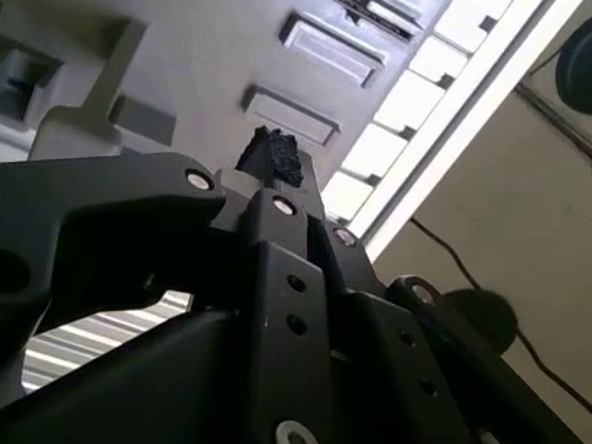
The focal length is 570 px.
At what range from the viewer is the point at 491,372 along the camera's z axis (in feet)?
0.33

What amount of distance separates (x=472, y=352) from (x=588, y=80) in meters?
1.28

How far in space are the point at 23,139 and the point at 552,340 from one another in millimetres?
1715

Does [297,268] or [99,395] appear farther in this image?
[297,268]

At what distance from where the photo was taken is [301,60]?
1.060ft

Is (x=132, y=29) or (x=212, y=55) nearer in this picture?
(x=132, y=29)

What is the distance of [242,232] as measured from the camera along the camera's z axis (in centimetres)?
11.2

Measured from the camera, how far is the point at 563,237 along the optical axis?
1.50m

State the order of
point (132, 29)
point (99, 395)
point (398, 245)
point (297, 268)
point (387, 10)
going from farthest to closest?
point (398, 245) → point (387, 10) → point (132, 29) → point (297, 268) → point (99, 395)

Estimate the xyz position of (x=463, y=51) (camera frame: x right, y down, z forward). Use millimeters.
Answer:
(99, -102, 341)

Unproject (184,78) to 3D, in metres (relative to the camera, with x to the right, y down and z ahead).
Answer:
(-0.064, -0.083, 0.323)

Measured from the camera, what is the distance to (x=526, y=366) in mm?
1806

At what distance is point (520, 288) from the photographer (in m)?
1.59

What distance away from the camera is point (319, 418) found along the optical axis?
7.0 centimetres

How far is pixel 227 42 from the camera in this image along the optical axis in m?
0.31

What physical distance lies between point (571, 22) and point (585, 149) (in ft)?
2.35

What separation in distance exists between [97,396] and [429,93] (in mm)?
321

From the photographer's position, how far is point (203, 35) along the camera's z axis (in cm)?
30.9

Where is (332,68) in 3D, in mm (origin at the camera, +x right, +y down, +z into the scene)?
(20, -87, 323)

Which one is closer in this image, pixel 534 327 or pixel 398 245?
pixel 398 245

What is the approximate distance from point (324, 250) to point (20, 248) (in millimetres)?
63

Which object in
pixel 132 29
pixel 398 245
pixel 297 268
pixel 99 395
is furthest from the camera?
pixel 398 245
